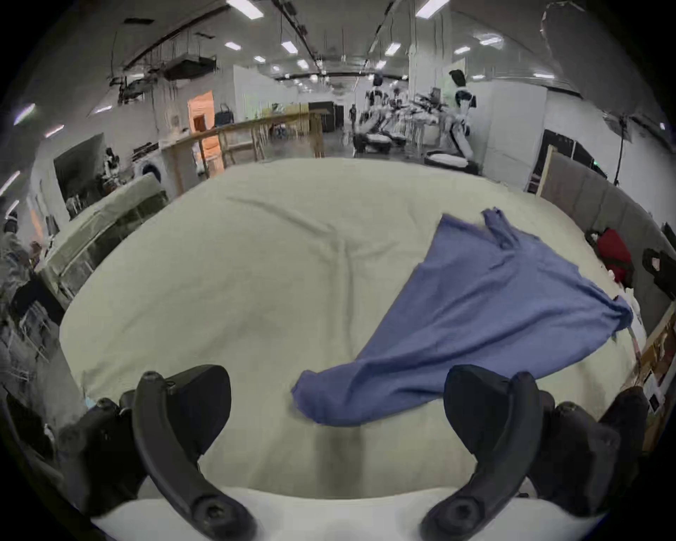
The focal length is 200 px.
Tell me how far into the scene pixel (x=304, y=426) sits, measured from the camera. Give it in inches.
It's about 5.5 inches away.
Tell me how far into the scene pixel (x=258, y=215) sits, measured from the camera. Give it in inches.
It's about 17.1 inches away.
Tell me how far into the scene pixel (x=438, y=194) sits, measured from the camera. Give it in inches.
It's about 20.5 inches away.
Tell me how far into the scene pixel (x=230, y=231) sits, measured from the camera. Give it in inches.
It's about 15.3 inches away.
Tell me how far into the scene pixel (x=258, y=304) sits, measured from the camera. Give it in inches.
It's about 9.5 inches away.
